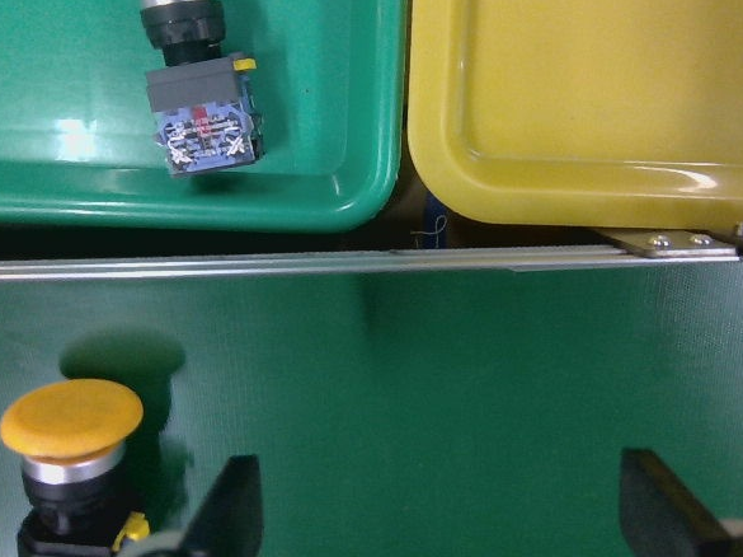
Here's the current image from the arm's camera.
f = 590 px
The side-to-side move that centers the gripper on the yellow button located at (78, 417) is 11 centimeters left.
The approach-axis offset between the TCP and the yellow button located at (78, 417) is 2 centimeters.
